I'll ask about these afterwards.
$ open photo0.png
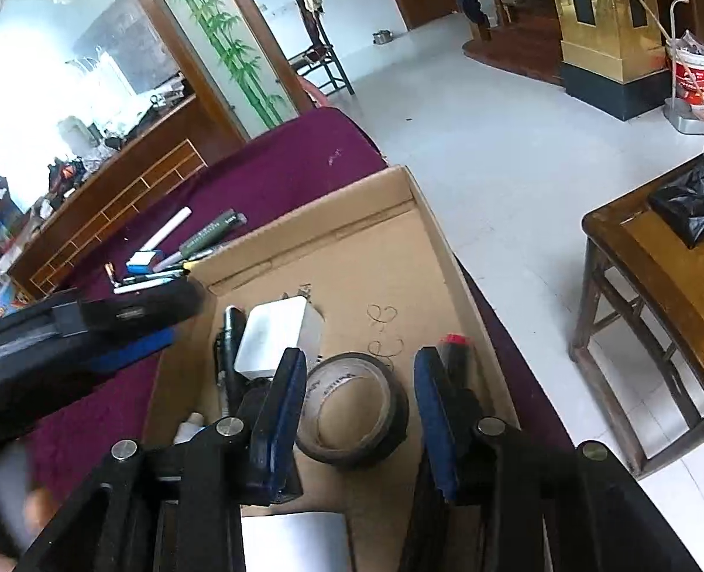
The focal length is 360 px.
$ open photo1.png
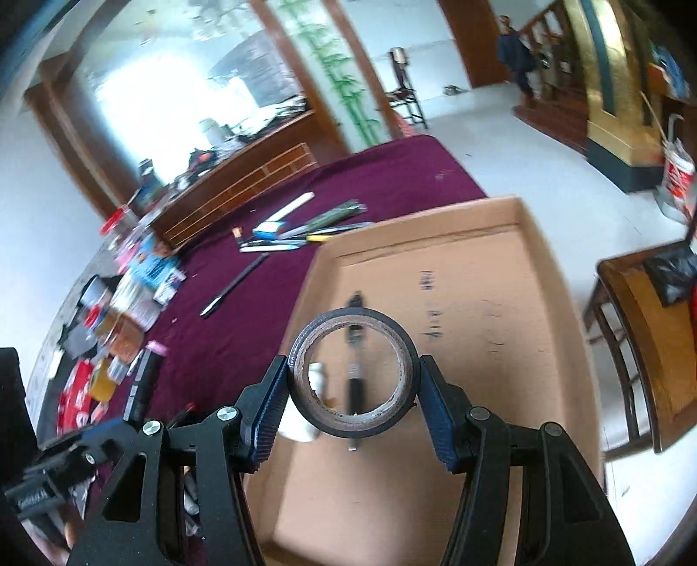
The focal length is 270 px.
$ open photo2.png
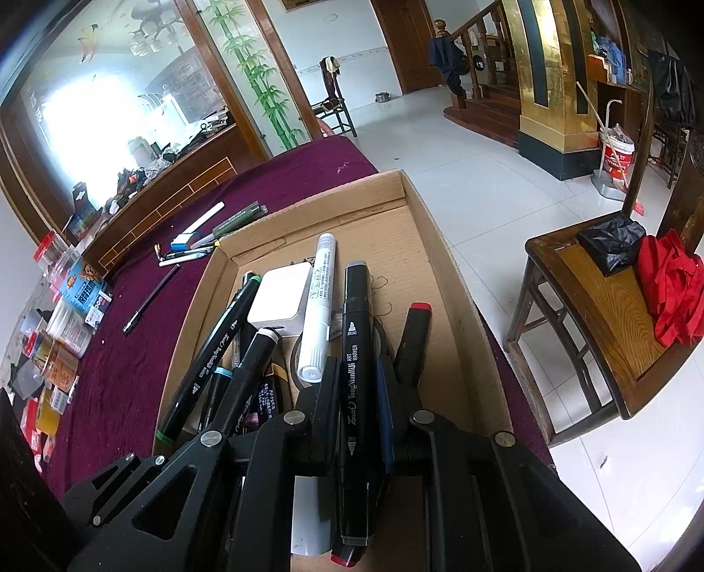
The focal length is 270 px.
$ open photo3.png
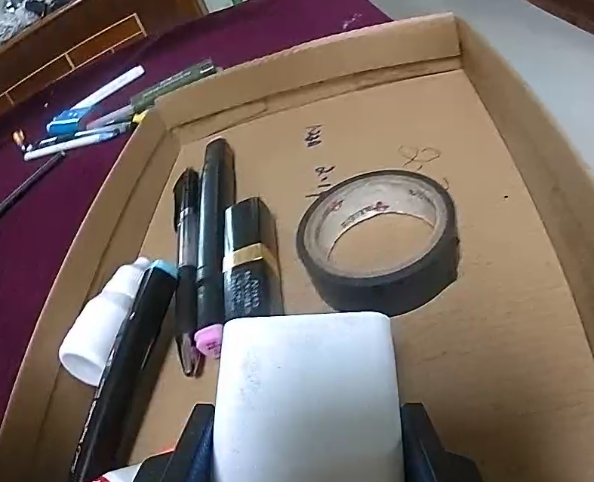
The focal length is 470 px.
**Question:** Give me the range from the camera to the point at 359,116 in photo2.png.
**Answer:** ~3216mm

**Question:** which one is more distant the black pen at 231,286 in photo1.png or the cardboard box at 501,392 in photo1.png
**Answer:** The black pen

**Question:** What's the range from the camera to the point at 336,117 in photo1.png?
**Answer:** ~1010mm

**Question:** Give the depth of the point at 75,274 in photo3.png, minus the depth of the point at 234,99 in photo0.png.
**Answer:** -901mm

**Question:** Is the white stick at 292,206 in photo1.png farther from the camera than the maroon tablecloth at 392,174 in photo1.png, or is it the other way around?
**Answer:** The white stick

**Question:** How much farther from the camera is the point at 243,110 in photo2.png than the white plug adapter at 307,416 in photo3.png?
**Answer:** 724mm

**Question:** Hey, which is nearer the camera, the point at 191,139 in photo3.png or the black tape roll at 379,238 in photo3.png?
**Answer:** The black tape roll at 379,238 in photo3.png

